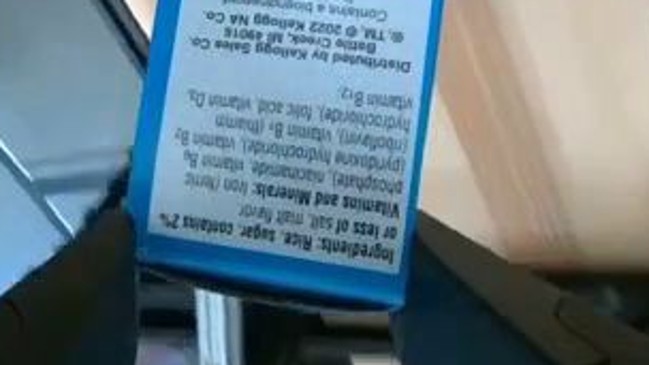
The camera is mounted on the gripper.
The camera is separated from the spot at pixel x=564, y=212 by 379 millimeters.
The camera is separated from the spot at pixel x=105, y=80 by 1714 millimeters.
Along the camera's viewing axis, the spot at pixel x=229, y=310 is 432 millimeters out.
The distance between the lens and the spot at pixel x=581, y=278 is 401 millimeters.
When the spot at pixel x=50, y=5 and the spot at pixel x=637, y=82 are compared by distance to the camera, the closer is the spot at pixel x=637, y=82.
